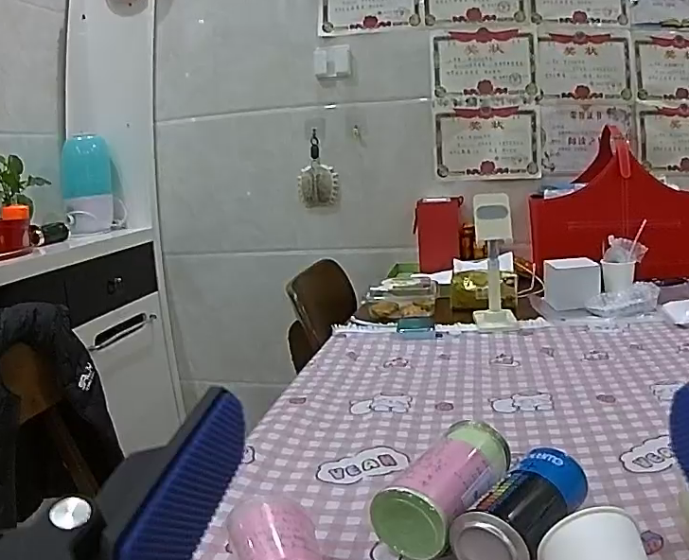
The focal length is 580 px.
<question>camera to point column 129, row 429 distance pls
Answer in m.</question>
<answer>approximately 1.533 m</answer>
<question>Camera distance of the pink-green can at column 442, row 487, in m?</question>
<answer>approximately 0.417 m</answer>
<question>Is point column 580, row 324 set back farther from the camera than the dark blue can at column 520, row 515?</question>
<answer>yes</answer>
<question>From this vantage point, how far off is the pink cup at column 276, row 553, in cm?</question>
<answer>approximately 36.8 cm</answer>
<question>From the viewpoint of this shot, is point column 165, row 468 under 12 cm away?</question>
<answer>yes</answer>
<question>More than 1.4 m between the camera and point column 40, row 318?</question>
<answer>no</answer>
